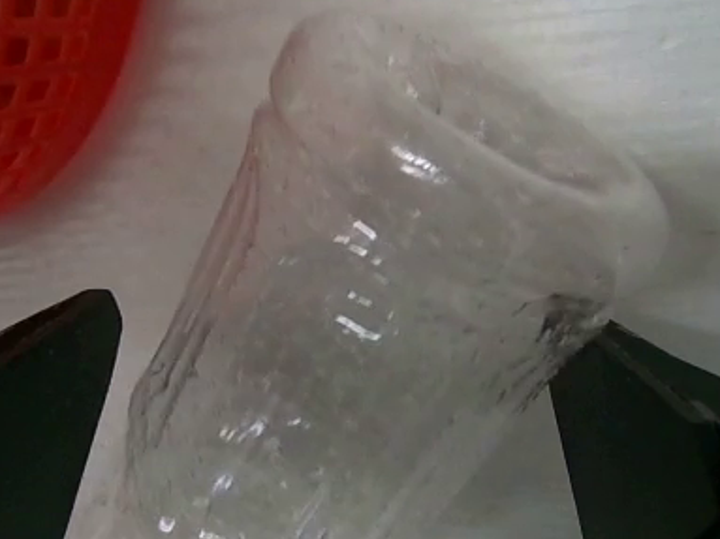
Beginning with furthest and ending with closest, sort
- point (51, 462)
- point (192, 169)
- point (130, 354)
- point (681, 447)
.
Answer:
1. point (130, 354)
2. point (192, 169)
3. point (51, 462)
4. point (681, 447)

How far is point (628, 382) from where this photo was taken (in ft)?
0.355

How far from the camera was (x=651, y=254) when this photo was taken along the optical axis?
0.454ft

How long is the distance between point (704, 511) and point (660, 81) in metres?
0.080

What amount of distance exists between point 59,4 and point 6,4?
0.017m

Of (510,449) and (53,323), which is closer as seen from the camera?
(53,323)

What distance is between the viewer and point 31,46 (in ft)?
0.445

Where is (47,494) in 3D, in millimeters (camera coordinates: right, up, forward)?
(-51, -37, 122)

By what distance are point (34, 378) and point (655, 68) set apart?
0.392 feet

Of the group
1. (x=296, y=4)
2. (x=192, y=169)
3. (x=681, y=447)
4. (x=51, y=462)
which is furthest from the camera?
(x=192, y=169)

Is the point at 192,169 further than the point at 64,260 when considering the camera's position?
No

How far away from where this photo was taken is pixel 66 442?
129mm

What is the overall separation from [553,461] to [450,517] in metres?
0.030

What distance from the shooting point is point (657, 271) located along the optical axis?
0.142 m

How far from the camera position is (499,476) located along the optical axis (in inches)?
6.59

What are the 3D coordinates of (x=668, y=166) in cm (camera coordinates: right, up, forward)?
(5.8, 1.9, 13.7)

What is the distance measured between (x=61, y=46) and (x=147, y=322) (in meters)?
0.077

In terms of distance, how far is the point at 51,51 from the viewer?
14.5 centimetres

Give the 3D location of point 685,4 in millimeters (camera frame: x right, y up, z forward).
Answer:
(58, 47, 128)

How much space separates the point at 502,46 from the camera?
142 millimetres

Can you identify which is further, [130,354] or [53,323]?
[130,354]

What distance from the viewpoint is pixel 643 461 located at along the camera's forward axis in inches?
4.06
